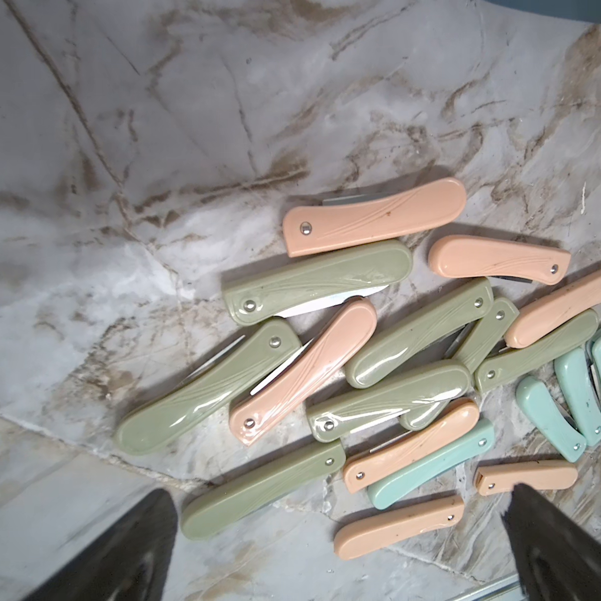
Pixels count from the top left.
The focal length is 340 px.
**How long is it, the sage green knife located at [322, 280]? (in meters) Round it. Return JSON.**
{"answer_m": 0.10}

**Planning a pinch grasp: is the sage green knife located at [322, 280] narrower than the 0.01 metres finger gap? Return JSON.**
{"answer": false}

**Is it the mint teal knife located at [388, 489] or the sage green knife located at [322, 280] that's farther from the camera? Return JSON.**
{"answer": "mint teal knife"}

